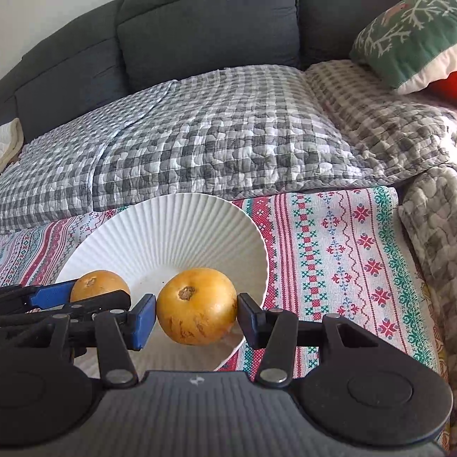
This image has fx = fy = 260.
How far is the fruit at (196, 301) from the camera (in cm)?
13.8
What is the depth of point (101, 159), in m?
0.385
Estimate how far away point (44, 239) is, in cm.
38.0
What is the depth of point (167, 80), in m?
0.679
